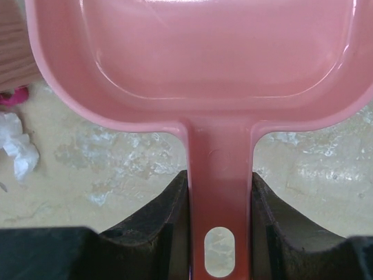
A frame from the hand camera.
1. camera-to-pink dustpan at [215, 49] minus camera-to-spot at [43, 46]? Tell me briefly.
0.028 m behind.
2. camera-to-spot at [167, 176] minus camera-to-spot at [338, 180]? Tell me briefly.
0.041 m behind.
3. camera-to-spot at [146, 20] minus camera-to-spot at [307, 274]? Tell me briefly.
0.092 m behind.
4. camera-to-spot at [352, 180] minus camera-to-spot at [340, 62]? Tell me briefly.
0.119 m behind.
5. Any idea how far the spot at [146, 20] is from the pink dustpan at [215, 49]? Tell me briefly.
It comes to 0.034 m.
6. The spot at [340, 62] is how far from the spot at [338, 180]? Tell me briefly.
~0.158 m
